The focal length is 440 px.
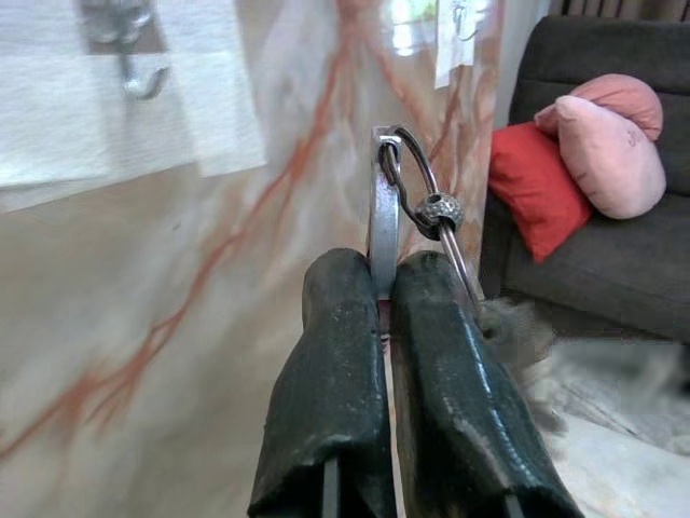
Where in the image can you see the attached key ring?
[427,205]

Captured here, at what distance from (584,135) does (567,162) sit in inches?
3.36

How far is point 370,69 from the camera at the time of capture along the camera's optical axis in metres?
0.238

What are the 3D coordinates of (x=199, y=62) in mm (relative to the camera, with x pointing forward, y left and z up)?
(142, 49, 65)

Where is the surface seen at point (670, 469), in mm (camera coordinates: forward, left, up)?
(996, -733, -476)

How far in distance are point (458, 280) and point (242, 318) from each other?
0.406ft

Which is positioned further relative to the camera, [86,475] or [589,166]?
[589,166]

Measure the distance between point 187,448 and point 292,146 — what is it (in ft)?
0.440

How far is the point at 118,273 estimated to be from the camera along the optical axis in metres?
0.134

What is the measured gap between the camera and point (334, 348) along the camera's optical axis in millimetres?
64

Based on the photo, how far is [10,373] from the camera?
0.374 feet

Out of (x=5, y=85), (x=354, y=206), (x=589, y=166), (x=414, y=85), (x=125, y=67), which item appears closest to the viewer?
(x=5, y=85)

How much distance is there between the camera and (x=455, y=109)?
1.241 ft

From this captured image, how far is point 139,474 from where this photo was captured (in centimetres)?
15.8

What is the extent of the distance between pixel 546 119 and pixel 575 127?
0.108m

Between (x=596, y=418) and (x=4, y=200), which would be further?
(x=596, y=418)

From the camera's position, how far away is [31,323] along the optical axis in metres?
0.116

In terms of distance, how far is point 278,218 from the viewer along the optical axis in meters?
0.197
